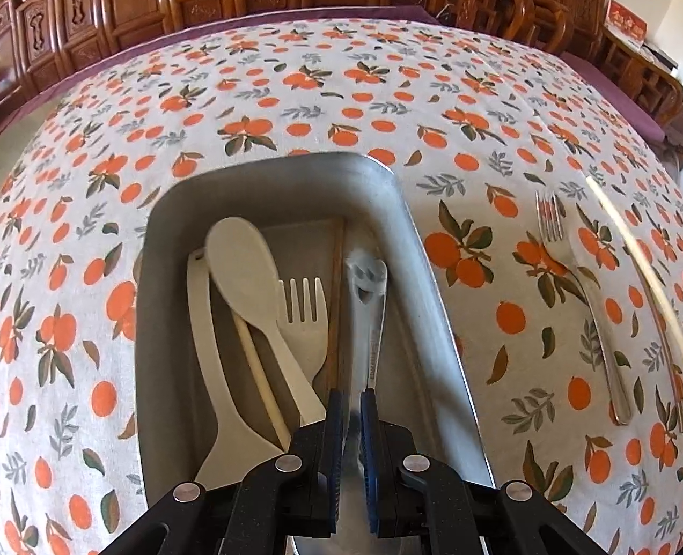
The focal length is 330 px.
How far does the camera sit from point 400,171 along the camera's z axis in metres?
0.234

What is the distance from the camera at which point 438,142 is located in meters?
0.257

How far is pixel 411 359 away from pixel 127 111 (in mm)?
405

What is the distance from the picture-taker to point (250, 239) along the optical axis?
0.558ft

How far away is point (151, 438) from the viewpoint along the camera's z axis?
0.098 m

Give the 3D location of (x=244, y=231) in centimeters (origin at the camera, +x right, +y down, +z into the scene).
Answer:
(-5.2, -2.5, 17.1)

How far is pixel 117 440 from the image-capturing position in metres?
0.135

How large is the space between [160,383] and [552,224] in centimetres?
27.3

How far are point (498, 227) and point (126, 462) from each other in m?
0.276

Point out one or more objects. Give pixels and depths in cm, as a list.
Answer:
- metal spoon [367, 305]: 16.7 cm
- orange-print tablecloth [299, 101]: 28.3 cm

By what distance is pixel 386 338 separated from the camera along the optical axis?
0.168 meters

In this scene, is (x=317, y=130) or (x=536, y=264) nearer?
(x=536, y=264)

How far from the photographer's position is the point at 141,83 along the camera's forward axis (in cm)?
33.8

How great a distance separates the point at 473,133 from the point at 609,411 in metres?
0.255

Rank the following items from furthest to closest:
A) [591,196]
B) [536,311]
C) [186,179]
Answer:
1. [591,196]
2. [536,311]
3. [186,179]

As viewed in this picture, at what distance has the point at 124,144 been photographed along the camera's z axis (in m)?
0.261

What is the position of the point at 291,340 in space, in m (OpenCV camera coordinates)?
(-0.025, 0.030, 0.157)

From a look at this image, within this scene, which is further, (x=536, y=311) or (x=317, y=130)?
(x=317, y=130)
